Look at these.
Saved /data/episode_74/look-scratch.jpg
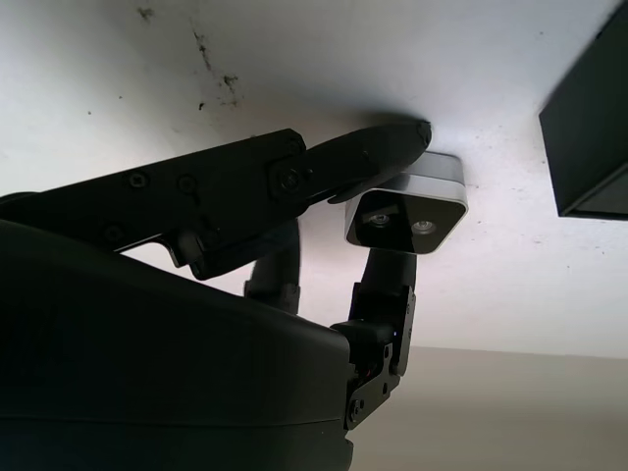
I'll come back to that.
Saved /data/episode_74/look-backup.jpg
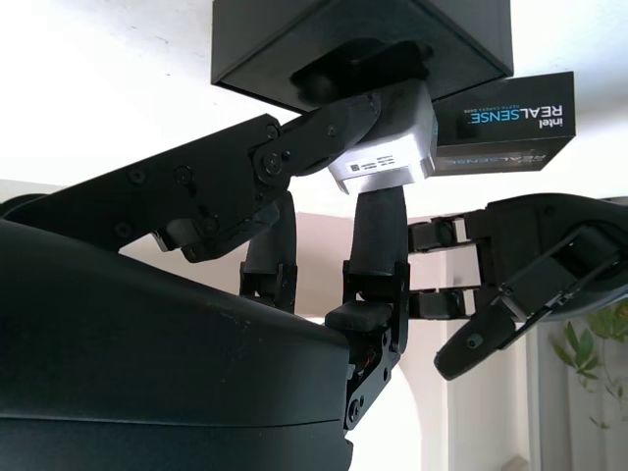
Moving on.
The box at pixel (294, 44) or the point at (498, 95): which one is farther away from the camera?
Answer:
The point at (498, 95).
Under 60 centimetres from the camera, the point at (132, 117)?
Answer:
Yes.
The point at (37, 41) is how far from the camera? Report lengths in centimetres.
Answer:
20.0 centimetres.
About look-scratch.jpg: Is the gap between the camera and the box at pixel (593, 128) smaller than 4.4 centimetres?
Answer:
No.
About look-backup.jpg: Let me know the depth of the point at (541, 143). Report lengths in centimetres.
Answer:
23.6 centimetres.
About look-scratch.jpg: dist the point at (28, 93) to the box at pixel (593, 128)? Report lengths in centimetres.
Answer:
18.3 centimetres.
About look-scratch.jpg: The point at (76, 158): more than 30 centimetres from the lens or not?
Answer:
No.
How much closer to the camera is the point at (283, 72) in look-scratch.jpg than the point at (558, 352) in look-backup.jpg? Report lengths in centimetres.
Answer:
188.1 centimetres.
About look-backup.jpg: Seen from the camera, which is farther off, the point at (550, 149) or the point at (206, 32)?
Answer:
The point at (550, 149).
